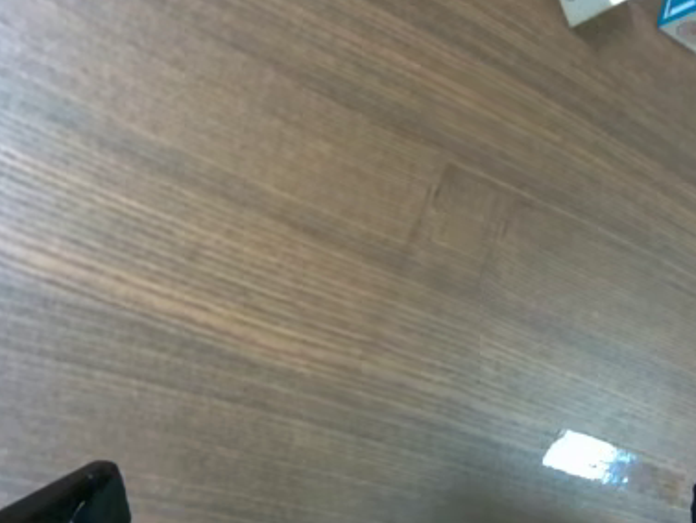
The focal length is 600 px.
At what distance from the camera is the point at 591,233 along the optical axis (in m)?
0.27

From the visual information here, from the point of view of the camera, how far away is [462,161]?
0.822ft

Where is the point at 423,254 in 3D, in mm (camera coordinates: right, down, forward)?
(32, -3, 246)

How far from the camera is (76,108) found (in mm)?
210

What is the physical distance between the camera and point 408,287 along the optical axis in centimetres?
24.4

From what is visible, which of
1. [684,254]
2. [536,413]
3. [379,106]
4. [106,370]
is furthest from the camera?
[684,254]

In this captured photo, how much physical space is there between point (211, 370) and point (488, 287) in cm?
11.8

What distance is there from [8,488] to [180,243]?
96 millimetres

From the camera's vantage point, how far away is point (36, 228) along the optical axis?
0.680ft

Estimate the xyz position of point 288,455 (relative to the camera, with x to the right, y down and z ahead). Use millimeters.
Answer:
(-22, 74, 231)

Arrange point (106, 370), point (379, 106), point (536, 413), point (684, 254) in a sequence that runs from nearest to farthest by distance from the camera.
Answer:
point (106, 370) → point (379, 106) → point (536, 413) → point (684, 254)

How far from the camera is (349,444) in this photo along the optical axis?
0.782ft

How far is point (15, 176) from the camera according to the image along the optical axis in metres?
0.21

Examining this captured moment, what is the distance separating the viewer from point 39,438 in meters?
0.21

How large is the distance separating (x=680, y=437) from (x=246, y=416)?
22.2 centimetres

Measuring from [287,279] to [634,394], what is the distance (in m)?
0.18

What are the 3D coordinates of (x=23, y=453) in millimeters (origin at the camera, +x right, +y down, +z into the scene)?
(-105, 63, 207)

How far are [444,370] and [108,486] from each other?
0.17 meters

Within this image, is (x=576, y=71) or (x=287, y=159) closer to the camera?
(x=287, y=159)

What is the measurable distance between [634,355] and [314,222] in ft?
0.56

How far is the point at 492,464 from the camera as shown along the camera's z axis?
0.26 metres

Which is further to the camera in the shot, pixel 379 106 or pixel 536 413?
pixel 536 413
